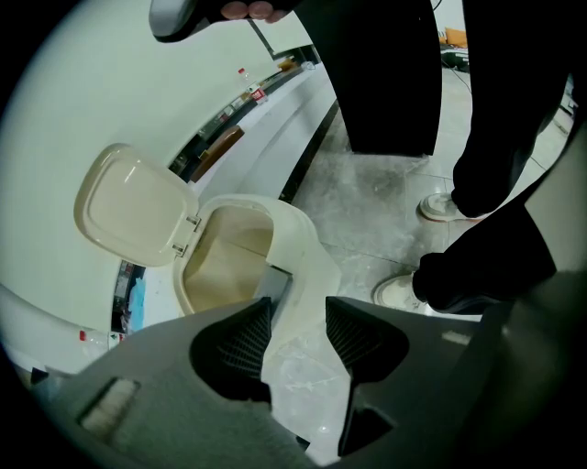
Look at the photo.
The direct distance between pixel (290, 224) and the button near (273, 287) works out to 58 mm.
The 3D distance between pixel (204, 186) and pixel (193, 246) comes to 203 mm.
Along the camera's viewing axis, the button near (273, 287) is 105 mm out.
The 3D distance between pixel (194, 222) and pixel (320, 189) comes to 579 mm.
